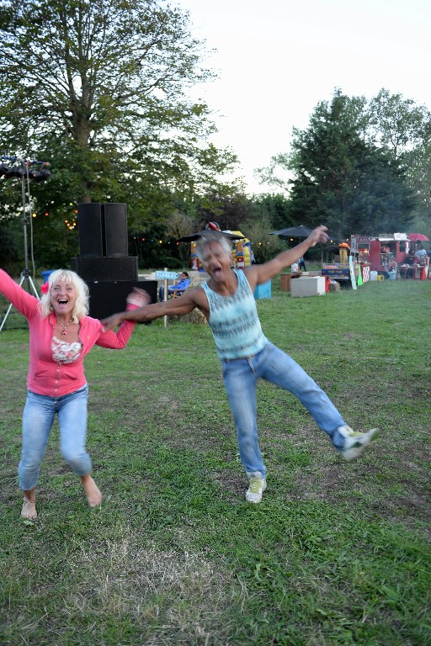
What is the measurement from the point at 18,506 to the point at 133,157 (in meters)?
16.4

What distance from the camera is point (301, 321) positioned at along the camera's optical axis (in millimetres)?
12562

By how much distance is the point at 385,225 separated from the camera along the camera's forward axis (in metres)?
40.5

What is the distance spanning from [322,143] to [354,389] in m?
38.8

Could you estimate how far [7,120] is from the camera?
1706 centimetres

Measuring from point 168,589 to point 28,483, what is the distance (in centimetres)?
121

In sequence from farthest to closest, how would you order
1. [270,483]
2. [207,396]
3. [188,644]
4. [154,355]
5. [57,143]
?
[57,143] > [154,355] > [207,396] > [270,483] > [188,644]

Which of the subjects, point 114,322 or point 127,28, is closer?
point 114,322

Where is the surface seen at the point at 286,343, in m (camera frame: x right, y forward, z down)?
(1.23, 9.85, 0.36)

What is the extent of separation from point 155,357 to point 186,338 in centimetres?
183

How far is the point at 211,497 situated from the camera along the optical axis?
368cm

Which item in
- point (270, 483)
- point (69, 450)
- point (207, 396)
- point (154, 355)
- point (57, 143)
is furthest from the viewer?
point (57, 143)

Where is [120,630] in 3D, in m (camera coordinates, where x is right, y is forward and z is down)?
(-0.40, 2.37, 1.28)

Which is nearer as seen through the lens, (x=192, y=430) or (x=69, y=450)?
(x=69, y=450)

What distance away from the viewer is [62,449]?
3.23 metres

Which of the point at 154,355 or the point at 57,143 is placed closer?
the point at 154,355

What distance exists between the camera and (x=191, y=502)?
11.8 ft

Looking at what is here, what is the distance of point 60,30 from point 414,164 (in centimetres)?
4660

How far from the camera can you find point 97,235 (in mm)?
12172

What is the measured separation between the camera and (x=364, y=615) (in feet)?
7.95

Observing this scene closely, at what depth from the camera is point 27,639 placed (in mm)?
2359

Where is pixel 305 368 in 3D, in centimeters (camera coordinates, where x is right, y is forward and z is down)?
(122, 773, 62)

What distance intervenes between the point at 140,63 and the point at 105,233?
8.92 metres
